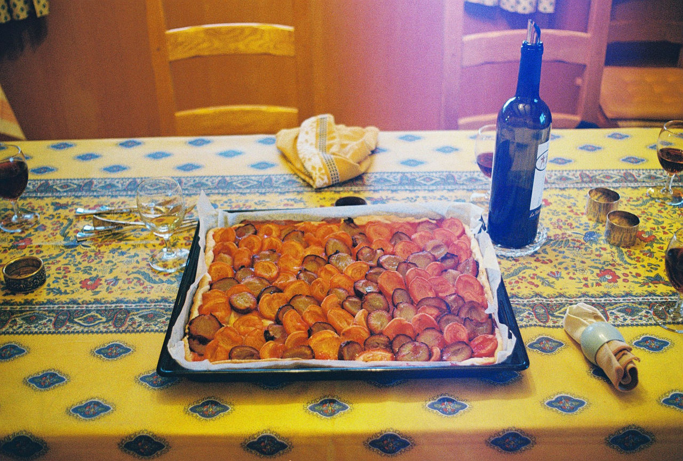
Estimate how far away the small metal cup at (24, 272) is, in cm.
105.0
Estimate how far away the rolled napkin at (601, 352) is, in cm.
83.5
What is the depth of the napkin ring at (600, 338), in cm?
84.6
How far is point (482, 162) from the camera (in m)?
1.263
